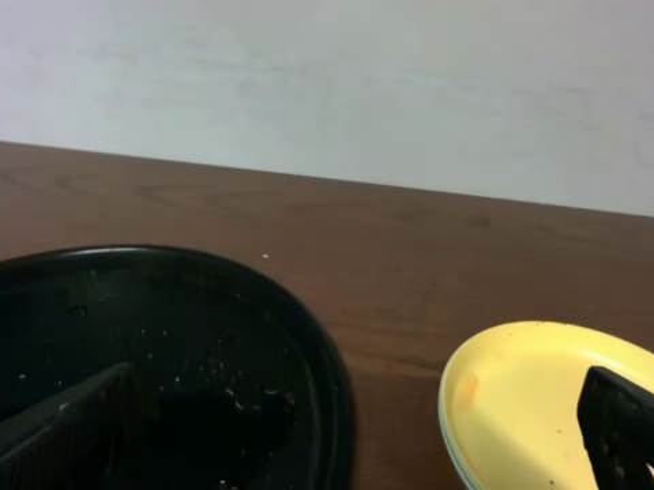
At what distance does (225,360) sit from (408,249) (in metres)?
0.23

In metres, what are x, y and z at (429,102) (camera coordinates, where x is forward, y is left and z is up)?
(0.548, -0.130, 0.179)

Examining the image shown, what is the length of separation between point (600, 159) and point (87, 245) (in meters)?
0.61

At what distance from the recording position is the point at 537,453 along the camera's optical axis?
257 millimetres

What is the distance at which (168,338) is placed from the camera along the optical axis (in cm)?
34.1

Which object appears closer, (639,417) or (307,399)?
(639,417)

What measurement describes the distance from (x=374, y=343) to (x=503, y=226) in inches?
10.79

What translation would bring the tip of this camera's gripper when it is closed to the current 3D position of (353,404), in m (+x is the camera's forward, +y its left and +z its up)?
(0.198, -0.012, -0.072)

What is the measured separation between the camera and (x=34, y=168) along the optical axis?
608mm

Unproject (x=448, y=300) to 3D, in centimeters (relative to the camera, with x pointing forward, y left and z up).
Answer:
(39.7, -11.1, -5.0)

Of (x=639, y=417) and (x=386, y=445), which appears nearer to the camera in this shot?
(x=639, y=417)

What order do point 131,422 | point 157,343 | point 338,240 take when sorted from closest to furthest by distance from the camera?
point 131,422, point 157,343, point 338,240

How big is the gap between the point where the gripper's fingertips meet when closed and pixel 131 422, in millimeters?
47

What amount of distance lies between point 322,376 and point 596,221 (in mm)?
449

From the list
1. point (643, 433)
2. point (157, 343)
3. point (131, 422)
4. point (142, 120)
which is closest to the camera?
point (643, 433)

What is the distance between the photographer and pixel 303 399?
29.6 centimetres

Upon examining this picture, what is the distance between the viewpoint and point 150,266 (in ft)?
1.33

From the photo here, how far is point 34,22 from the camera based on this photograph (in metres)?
0.59

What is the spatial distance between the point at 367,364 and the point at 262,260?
163 millimetres

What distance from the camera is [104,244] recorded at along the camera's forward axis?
0.46 meters

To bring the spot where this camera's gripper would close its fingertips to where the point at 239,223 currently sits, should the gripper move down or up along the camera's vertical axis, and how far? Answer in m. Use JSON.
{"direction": "up", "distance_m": 0.058}

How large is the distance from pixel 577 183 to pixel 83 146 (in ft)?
2.29

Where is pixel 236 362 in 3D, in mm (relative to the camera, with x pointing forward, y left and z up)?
(323, 65, -85)

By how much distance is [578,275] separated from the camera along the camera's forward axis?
0.44 meters

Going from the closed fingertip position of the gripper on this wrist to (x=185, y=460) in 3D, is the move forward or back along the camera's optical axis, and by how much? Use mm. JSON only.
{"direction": "forward", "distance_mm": 164}

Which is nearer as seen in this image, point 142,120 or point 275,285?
point 275,285

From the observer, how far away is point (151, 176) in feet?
1.98
